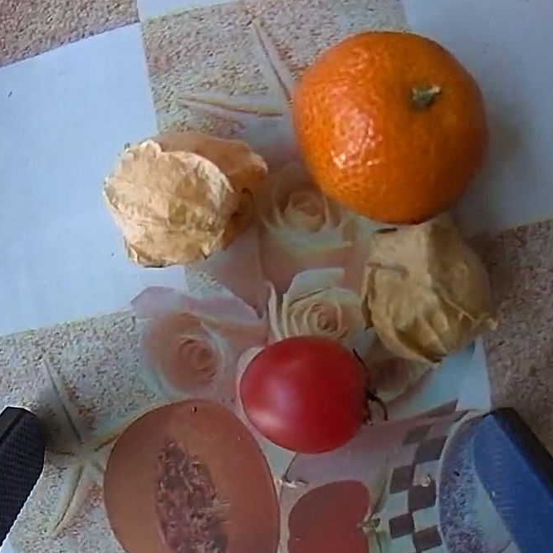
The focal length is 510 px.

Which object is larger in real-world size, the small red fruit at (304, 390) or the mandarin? mandarin
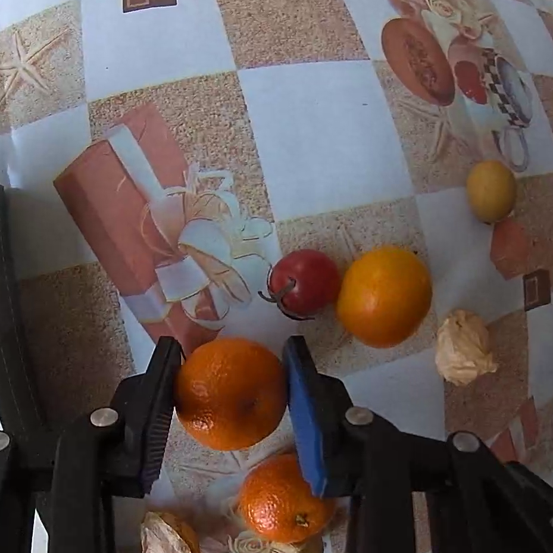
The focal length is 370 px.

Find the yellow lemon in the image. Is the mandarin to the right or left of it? left
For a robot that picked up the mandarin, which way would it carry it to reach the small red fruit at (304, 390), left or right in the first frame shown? left
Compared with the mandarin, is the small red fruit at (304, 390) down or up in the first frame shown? down
